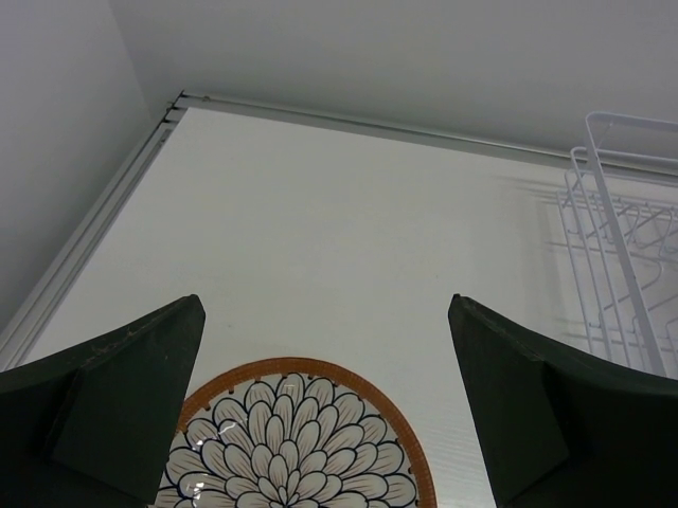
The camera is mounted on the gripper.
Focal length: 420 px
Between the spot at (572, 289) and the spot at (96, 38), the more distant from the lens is the spot at (96, 38).
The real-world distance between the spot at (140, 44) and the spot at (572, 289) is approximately 0.62 m.
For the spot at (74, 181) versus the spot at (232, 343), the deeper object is the spot at (74, 181).
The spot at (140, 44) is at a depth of 0.57 m.
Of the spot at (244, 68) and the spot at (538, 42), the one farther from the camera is the spot at (244, 68).
